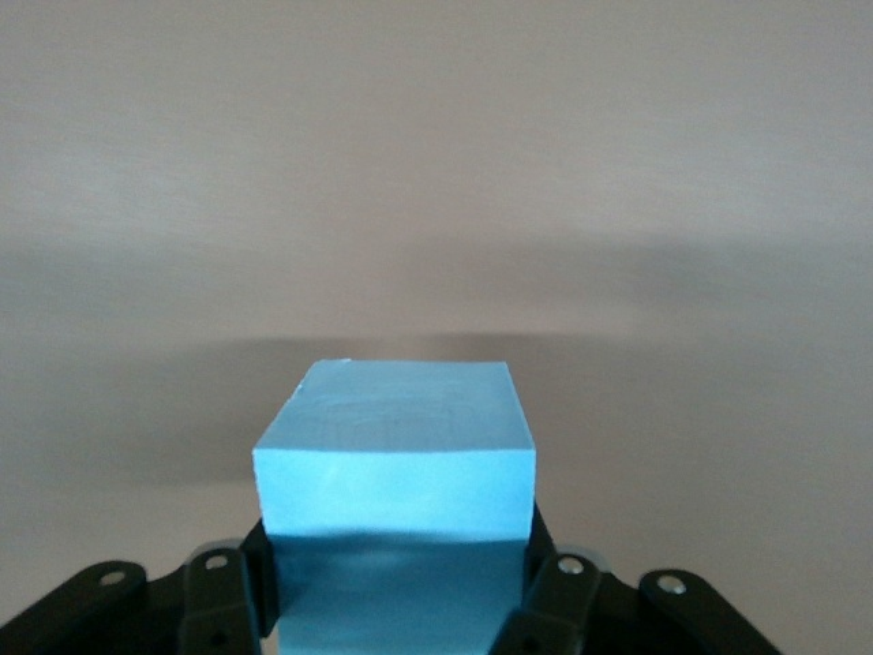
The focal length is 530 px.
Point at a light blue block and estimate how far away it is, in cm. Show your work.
Location: (396, 467)
Opposite edges: (262, 507), (532, 507)
Size in pixels = 532 − 262 = 270 px
Physical size ≈ 5.7 cm
Distance = focal length × physical size / size in pixels = 530 × 5.7 / 270 = 11.2 cm
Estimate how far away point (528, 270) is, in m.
0.25
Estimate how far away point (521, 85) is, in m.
0.23
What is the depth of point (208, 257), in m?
0.24
